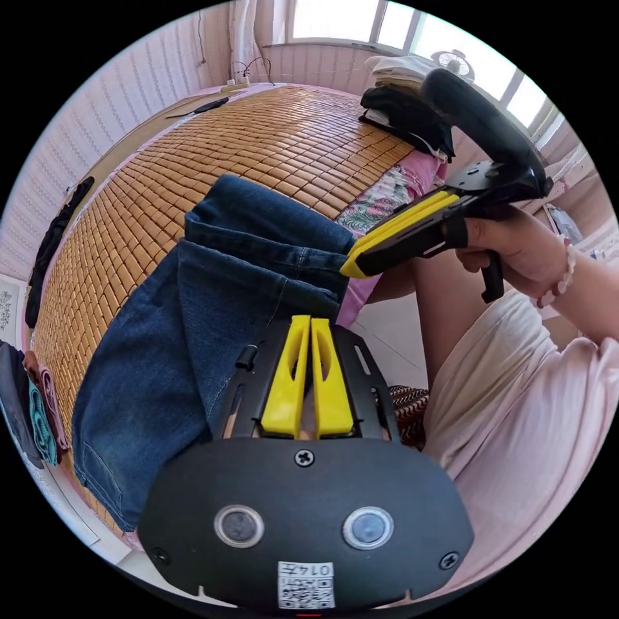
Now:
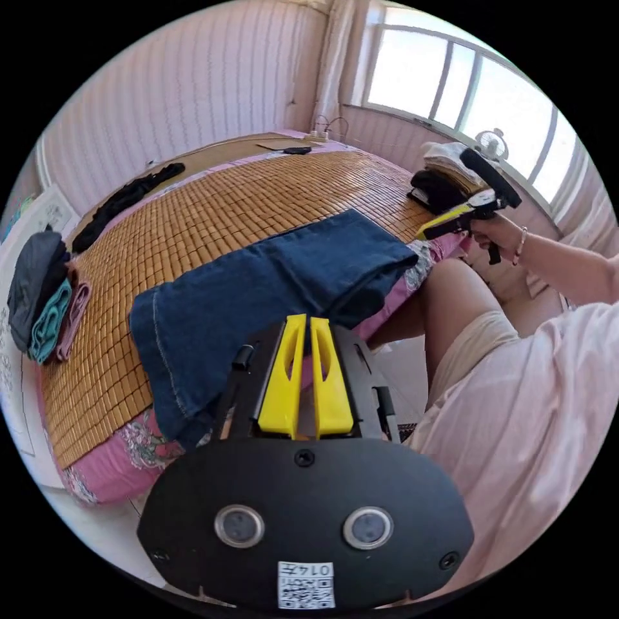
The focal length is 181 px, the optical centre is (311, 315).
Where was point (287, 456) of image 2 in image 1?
on the gripper
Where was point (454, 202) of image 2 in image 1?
[426, 118]
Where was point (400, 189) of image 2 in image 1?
[348, 115]
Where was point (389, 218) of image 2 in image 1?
[341, 152]
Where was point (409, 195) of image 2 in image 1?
[362, 118]
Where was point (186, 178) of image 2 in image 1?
[93, 194]
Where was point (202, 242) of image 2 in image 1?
[107, 278]
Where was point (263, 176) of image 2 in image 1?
[166, 152]
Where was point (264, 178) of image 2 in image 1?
[166, 154]
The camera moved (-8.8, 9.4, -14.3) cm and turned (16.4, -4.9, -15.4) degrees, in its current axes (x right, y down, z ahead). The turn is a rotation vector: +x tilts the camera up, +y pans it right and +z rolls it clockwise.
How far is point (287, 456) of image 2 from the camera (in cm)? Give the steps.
Same point in image 1: it moves with the camera, so can't triangulate
Estimated depth ~ 4.6 cm
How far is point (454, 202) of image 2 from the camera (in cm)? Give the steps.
Same point in image 1: (426, 118)
Lens distortion: too large to triangulate
Estimated depth ~ 52.1 cm
